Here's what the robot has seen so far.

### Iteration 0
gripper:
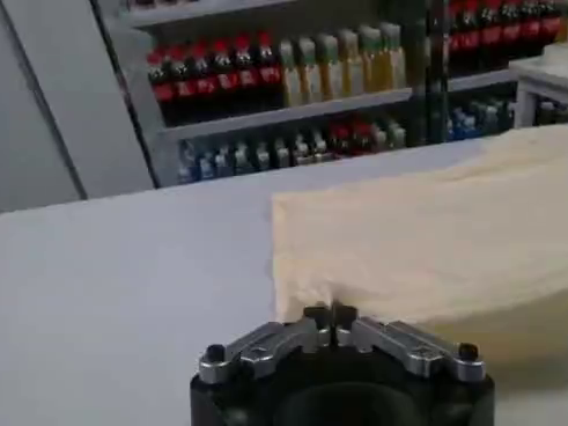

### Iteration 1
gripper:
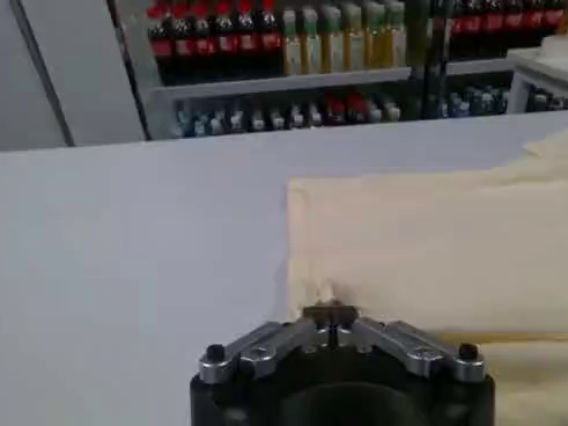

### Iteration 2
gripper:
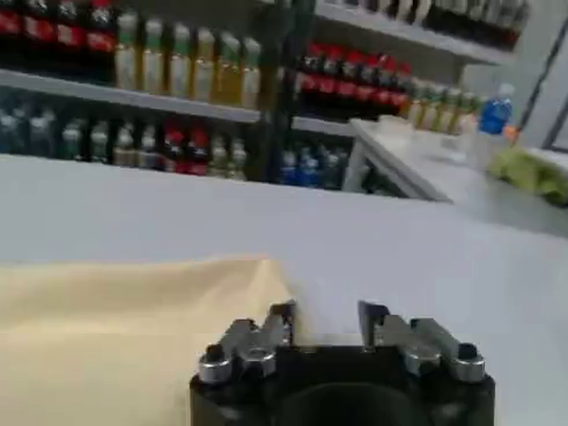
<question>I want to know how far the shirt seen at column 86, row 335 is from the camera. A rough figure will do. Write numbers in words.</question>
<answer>twenty-six centimetres</answer>
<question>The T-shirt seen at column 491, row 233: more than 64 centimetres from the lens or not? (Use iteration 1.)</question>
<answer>no</answer>
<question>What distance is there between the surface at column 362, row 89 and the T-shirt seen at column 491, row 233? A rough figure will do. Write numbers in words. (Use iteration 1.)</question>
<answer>one hundred twenty-eight centimetres</answer>
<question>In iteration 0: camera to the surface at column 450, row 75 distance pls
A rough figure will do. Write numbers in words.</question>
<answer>one hundred twenty-six centimetres</answer>
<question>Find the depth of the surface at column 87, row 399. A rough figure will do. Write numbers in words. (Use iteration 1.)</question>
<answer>twenty-five centimetres</answer>
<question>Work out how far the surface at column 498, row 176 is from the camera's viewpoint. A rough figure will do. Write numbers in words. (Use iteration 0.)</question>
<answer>forty-eight centimetres</answer>
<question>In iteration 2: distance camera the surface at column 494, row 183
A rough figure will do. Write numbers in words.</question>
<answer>eighty-six centimetres</answer>
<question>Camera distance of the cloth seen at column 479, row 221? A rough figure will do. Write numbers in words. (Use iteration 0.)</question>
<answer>forty centimetres</answer>
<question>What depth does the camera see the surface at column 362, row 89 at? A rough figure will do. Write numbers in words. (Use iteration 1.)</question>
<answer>one hundred fifty-two centimetres</answer>
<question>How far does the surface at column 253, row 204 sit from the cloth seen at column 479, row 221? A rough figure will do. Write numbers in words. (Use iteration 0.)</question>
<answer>twenty-nine centimetres</answer>
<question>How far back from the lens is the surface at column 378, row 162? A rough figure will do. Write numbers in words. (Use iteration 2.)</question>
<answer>one hundred one centimetres</answer>
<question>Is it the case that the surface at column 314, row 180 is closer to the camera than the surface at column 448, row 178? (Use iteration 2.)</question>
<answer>no</answer>
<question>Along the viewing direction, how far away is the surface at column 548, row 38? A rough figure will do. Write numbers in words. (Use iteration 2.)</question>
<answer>one hundred forty-four centimetres</answer>
